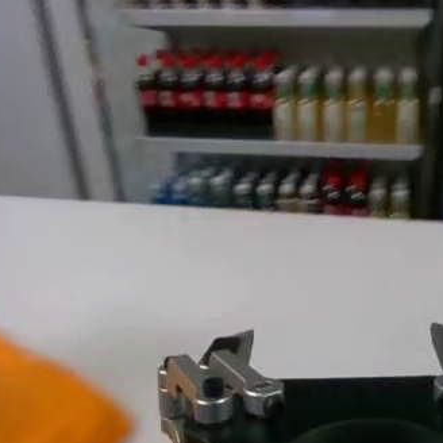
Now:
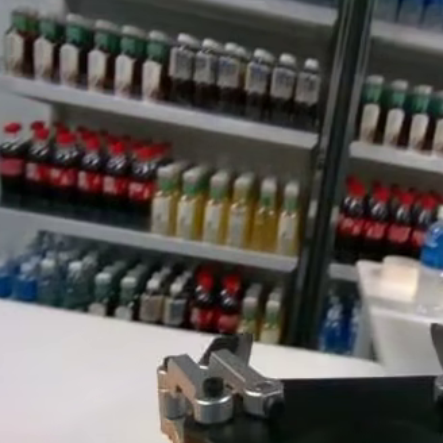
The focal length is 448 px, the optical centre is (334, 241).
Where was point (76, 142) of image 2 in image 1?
[198, 63]
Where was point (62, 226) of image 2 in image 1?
[200, 146]
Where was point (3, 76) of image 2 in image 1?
[124, 10]
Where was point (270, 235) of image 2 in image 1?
[390, 126]
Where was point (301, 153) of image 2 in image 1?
[414, 35]
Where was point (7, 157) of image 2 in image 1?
[144, 89]
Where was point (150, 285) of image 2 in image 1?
[282, 190]
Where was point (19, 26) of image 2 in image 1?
out of view
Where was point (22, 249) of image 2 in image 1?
[172, 171]
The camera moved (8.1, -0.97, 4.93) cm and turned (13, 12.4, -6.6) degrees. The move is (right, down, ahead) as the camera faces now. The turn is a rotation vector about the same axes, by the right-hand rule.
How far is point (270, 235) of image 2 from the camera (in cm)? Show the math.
Match in image 1: (390, 126)
Lens distortion: small
With the camera's turn undone = (390, 126) rotated by (-13, -12.4, 6.6) degrees = (299, 232)
Parallax in x = 299 - 270 = 29 px
Pixels from centre = 299 - 334 = -35 px
Depth = (focal length · move right - pixels from centre · move ahead) / parallax = (448 · 8.1 - (-35) · 4.93) / 29 = (3628.8 - (-172.55)) / 29 = 3801.35 / 29 = 131.1 cm
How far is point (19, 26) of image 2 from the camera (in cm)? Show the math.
Match in image 1: out of view, so can't triangulate
Depth ≈ 116.6 cm
